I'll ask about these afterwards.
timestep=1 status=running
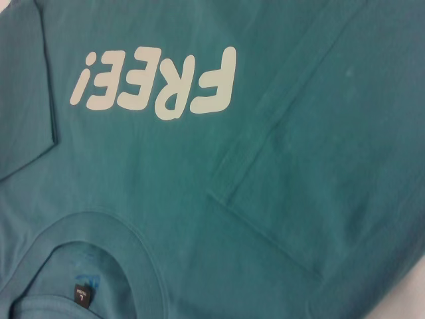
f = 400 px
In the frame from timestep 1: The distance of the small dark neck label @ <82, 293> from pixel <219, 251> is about 124 mm.
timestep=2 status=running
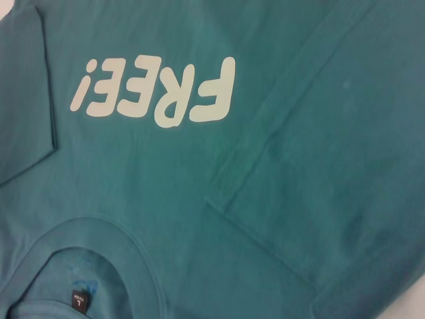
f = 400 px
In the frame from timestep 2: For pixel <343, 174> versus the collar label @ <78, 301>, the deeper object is the collar label @ <78, 301>.
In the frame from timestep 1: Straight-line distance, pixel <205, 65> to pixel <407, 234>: 179 mm.
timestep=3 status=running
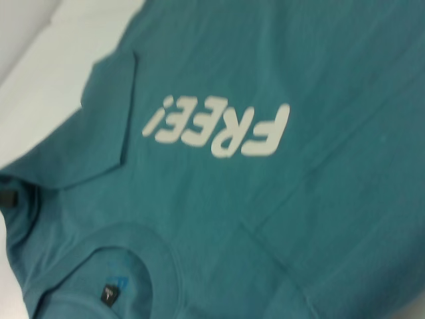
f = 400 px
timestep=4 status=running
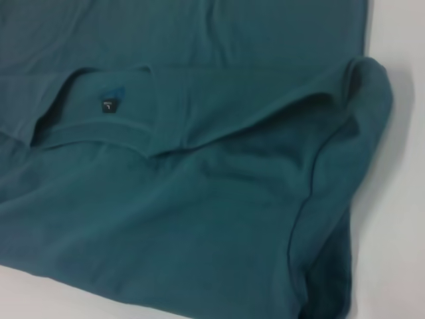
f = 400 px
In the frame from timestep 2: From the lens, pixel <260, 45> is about 283 mm away.
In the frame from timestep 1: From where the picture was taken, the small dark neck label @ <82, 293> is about 307 mm away.
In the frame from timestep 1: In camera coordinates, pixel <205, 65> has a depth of 300 mm.
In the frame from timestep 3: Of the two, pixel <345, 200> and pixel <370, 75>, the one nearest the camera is pixel <345, 200>.
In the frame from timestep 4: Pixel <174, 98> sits 372 mm from the camera.
